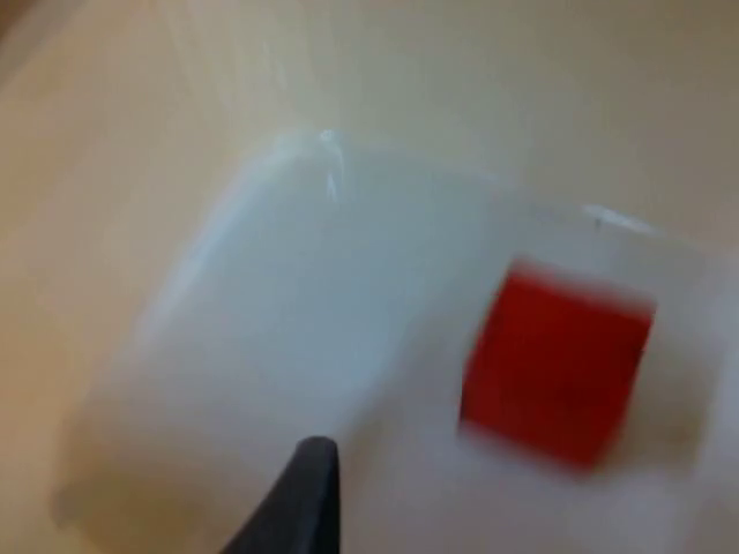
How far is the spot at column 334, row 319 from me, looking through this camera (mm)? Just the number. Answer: 291
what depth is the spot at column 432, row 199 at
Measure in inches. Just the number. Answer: 12.5
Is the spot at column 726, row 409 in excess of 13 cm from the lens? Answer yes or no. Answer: Yes
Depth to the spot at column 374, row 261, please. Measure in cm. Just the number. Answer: 30.3
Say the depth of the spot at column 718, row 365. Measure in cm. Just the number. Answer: 27.6
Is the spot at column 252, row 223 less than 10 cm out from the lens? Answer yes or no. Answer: No
